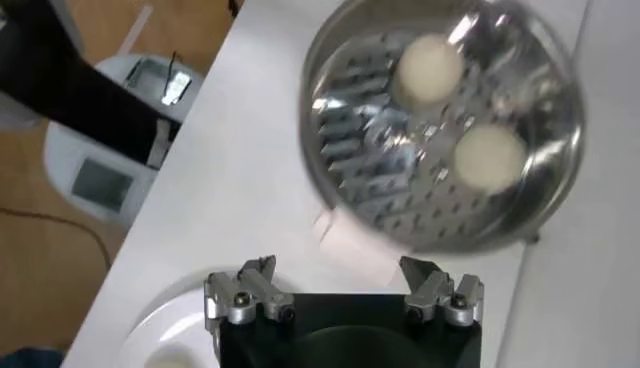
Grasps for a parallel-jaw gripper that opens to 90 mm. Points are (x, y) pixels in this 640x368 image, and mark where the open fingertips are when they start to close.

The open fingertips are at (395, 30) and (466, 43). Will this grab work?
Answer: No

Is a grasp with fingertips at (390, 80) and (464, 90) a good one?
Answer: Yes

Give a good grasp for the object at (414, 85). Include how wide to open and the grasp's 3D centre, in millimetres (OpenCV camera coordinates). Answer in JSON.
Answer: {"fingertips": [[396, 52], [459, 93]], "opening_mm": 90, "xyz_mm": [124, -138, 395]}

